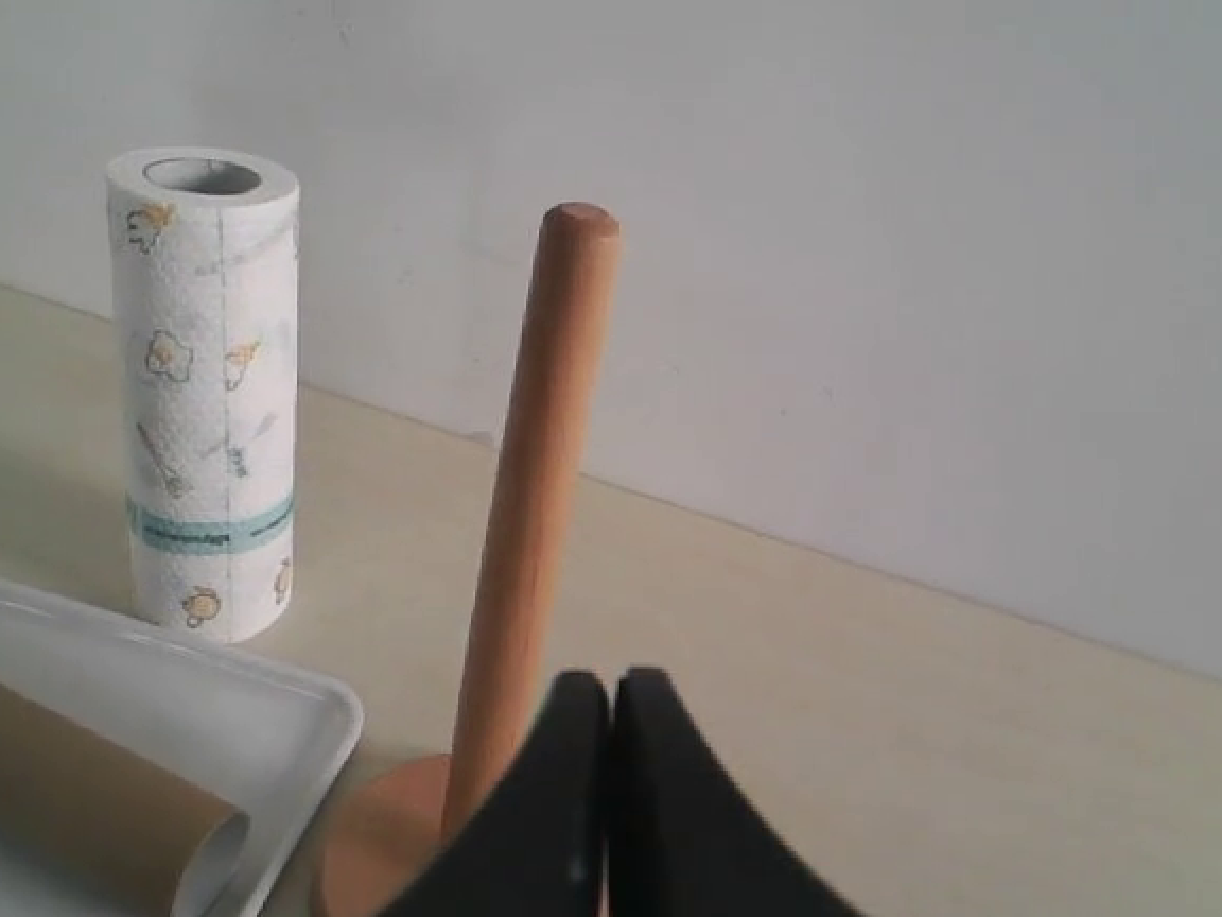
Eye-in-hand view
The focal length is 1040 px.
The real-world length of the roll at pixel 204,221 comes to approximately 251 millimetres.
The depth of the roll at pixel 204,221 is 452 millimetres.
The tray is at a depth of 521 millimetres.
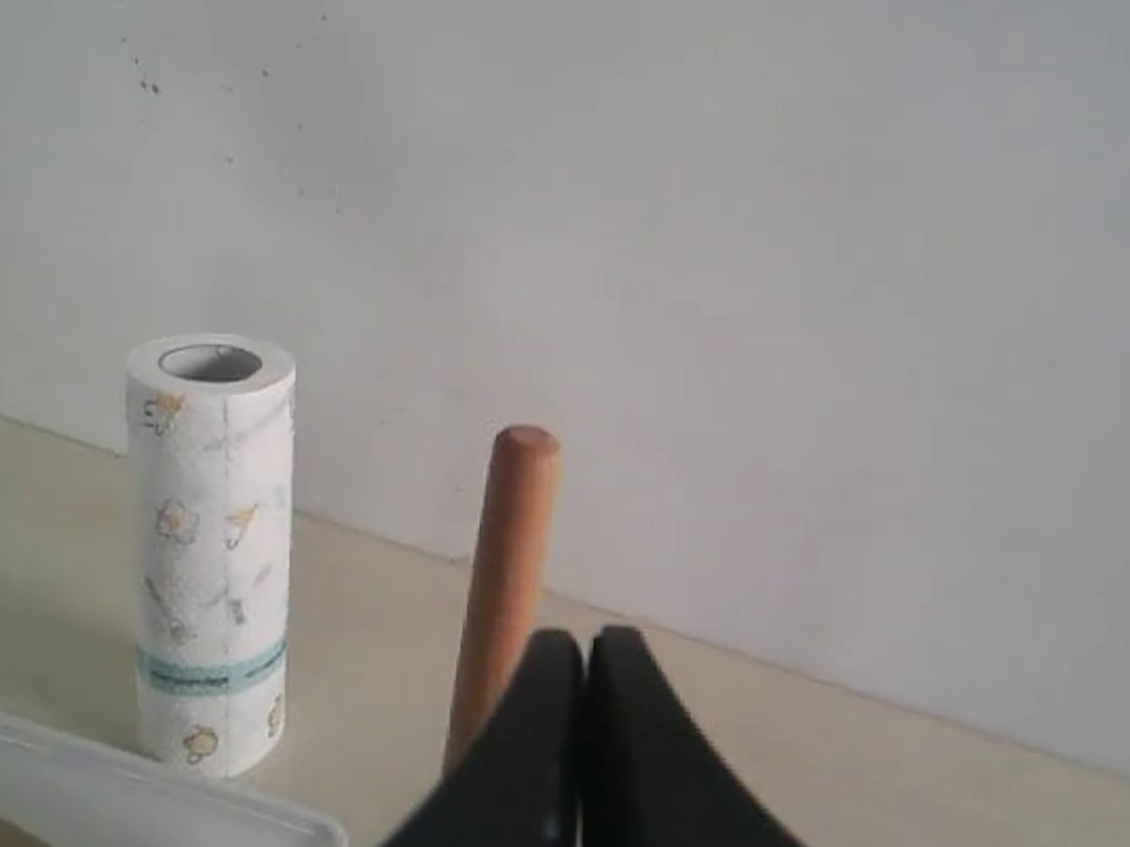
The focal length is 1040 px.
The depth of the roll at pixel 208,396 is 511 millimetres.
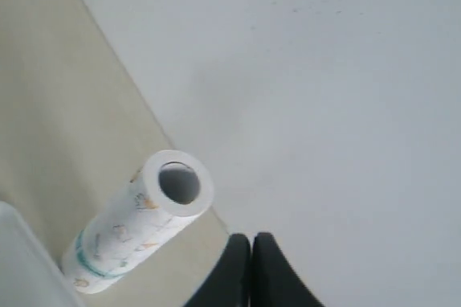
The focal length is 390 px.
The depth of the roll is 472 millimetres.
